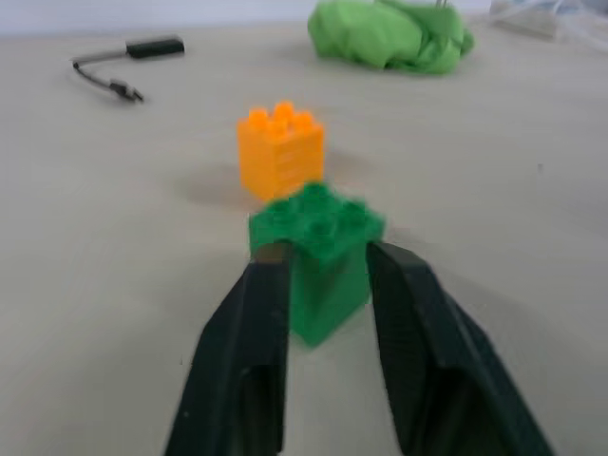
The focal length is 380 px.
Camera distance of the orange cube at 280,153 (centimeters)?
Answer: 17.4
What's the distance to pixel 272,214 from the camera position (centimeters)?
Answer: 12.0
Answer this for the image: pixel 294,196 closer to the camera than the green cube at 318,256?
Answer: no
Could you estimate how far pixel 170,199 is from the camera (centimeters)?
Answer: 19.9
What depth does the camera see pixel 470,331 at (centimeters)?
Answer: 6.4
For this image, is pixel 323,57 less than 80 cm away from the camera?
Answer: yes
